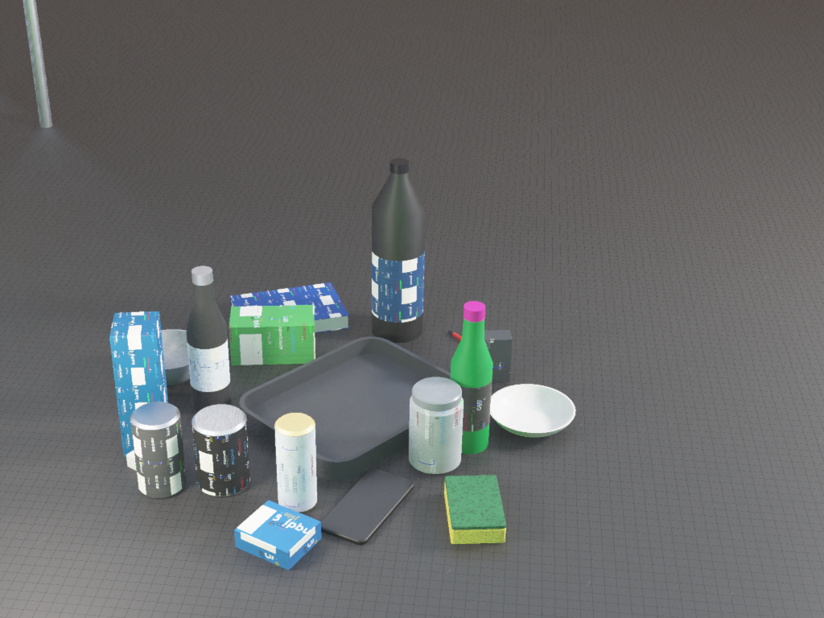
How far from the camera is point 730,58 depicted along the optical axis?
11.419 feet

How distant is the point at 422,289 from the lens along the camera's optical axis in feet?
6.699

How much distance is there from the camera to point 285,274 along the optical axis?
2.266 meters

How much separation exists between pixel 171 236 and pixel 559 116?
3.637 ft

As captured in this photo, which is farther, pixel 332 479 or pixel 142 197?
pixel 142 197

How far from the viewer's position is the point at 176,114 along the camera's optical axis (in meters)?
3.000

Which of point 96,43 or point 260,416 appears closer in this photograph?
point 260,416

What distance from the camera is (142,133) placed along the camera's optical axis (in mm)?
2887

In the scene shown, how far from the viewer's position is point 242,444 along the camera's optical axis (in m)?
1.659

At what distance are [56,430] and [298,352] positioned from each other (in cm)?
39.8

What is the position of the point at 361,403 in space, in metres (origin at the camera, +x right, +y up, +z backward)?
(-0.078, -0.147, -1.888)

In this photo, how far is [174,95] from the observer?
3.124 meters

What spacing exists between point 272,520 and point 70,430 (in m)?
0.405

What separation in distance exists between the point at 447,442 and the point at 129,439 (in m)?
0.456

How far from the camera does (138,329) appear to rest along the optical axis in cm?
168.1

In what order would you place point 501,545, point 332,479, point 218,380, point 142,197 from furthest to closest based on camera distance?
point 142,197, point 218,380, point 332,479, point 501,545

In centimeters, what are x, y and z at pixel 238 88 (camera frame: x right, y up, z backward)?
(-45.4, 57.8, -318.1)
